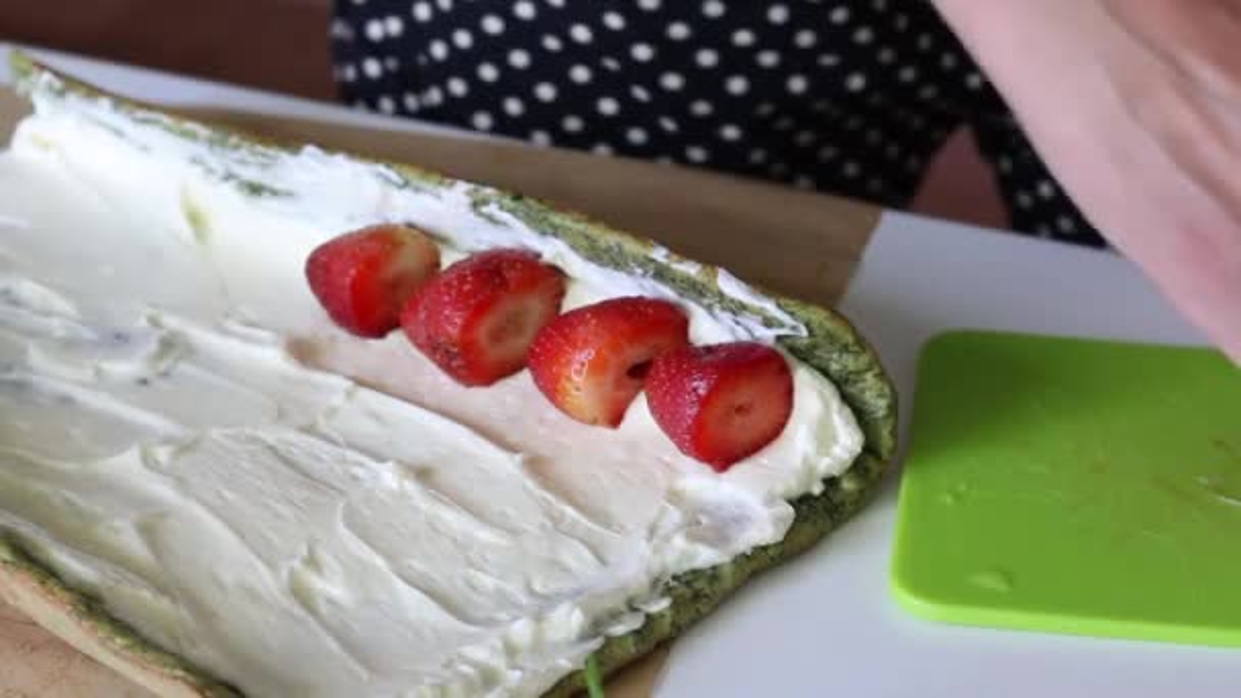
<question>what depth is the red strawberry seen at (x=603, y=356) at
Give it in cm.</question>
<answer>Close to 60.0 centimeters.</answer>
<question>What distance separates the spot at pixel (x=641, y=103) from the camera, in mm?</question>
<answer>The camera is 732 millimeters from the spot at pixel (x=641, y=103).</answer>
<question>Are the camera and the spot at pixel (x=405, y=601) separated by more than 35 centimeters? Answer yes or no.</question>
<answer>Yes.</answer>
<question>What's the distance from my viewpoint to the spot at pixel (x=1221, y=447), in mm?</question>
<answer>About 616 millimeters from the camera.</answer>
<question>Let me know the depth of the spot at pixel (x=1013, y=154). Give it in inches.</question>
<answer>29.9 inches.</answer>
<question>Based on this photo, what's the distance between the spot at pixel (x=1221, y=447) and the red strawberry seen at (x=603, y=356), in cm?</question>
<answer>About 14.5 centimeters, straight-line.</answer>
